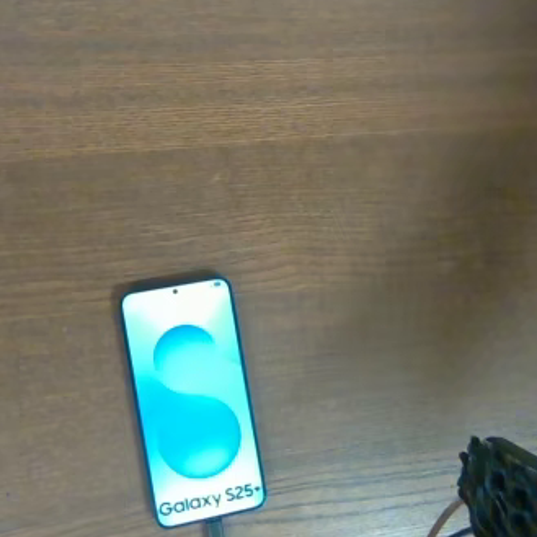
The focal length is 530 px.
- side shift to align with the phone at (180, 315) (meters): 0.032 left
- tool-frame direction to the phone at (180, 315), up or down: down
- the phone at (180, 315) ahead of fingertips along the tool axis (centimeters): 23.3
